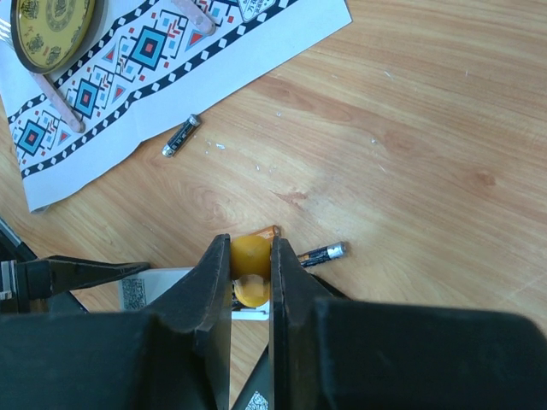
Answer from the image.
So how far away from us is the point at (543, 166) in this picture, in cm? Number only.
18.8

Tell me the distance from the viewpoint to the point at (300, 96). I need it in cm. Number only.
24.9

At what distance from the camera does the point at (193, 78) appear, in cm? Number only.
29.1

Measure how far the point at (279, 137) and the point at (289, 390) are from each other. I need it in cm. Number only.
21.0

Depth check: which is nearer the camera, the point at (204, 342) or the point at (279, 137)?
point at (204, 342)

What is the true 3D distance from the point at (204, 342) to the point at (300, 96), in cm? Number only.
21.4

